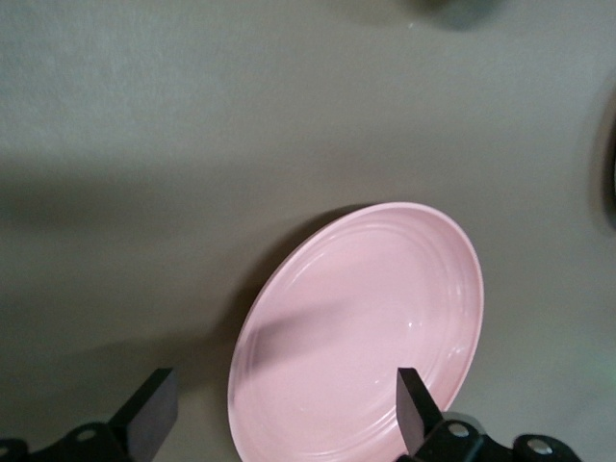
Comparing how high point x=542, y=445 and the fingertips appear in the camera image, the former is lower.
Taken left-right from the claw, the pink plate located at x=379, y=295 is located 5.7 centimetres to the right.
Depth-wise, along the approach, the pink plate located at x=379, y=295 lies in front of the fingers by 9.2 centimetres.
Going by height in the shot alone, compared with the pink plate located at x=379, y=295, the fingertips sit lower.
